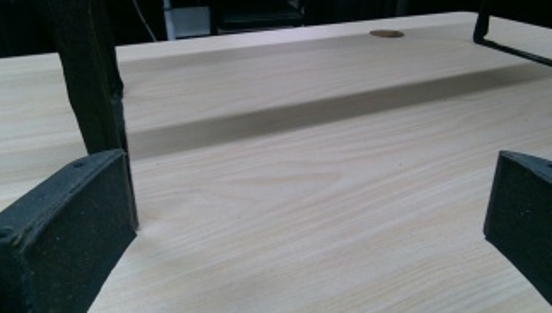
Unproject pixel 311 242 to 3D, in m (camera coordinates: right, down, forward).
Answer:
(0.017, 0.041, 0.182)

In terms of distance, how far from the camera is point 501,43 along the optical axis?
49.1 cm

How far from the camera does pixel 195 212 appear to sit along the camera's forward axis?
0.201m

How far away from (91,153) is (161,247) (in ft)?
0.184

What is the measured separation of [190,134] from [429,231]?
174mm

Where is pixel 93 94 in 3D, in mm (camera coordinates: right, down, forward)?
(-71, -24, 142)

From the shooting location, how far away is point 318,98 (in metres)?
0.332

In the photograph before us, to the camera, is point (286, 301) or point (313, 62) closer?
point (286, 301)

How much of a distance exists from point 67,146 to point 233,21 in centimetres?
145.5

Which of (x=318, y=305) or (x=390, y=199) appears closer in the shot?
(x=318, y=305)

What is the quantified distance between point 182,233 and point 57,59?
14.40 inches

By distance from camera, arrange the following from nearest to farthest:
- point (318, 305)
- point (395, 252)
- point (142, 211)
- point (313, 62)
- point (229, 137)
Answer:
point (318, 305), point (395, 252), point (142, 211), point (229, 137), point (313, 62)

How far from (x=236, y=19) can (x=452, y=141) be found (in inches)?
58.90

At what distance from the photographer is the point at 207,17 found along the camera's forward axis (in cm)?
189.8

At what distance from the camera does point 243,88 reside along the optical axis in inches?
13.94

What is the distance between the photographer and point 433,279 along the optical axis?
6.42 inches

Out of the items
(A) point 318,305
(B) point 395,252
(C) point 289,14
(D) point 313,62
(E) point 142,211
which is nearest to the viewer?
(A) point 318,305

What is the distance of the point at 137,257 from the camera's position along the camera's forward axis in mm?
174

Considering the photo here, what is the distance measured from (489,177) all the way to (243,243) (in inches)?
6.18

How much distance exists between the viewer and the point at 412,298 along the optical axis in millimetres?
155

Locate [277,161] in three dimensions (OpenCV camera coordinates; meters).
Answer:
(0.001, 0.003, 0.243)

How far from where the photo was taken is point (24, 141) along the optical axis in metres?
0.267

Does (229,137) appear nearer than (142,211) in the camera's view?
No
